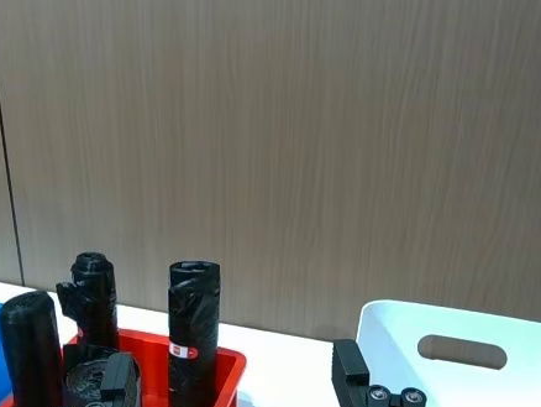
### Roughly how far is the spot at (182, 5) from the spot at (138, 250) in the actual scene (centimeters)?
31.5 cm

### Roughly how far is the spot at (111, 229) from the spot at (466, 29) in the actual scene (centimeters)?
47.9 cm

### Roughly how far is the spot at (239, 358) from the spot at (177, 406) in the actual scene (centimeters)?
7.1 cm

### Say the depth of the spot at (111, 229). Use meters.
0.647 m

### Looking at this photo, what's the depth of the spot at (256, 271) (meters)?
0.617 m

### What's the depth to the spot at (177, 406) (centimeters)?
43.1 cm

